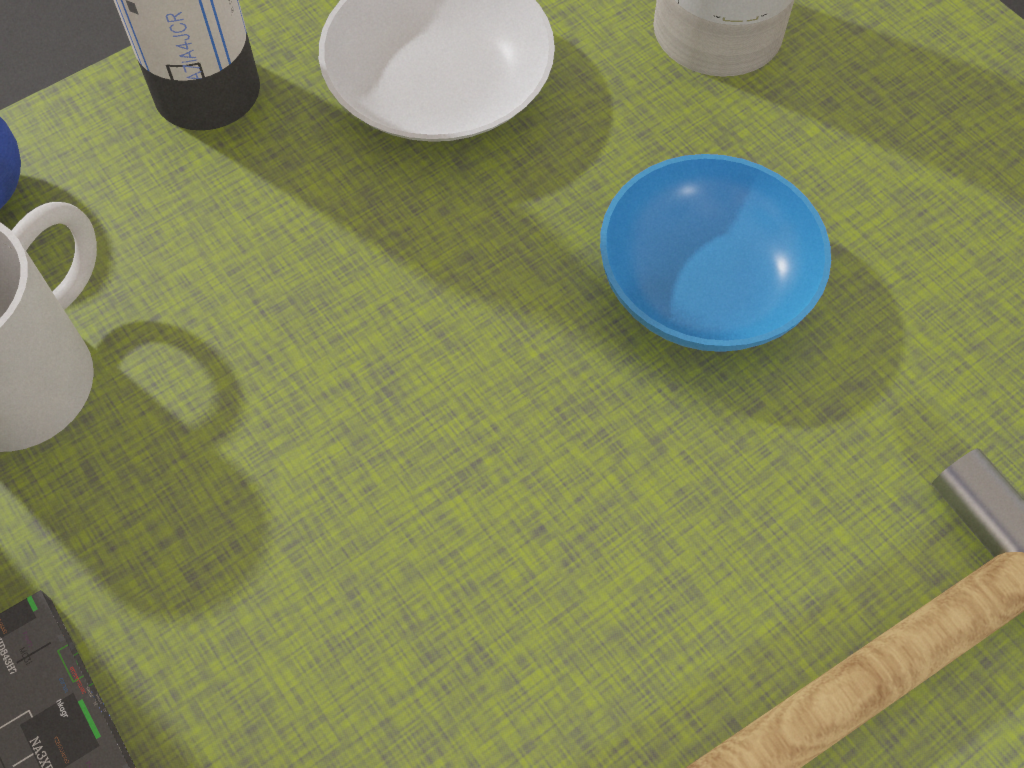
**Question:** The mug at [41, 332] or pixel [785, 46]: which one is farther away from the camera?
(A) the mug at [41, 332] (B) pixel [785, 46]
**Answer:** B

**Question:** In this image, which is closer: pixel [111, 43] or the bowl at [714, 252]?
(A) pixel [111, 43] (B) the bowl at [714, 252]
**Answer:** B

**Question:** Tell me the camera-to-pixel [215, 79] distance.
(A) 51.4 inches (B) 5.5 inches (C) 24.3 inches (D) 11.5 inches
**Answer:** C

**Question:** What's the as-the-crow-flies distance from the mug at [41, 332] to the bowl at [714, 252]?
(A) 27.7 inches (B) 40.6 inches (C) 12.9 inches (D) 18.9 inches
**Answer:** C

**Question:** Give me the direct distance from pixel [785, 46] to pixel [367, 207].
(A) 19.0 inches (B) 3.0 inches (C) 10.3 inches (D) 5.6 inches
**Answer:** C

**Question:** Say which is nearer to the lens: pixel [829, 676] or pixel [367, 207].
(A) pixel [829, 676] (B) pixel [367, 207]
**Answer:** A

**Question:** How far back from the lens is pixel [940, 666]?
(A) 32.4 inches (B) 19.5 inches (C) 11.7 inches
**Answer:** B

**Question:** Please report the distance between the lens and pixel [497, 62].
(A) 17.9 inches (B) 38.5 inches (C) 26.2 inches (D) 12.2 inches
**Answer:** C

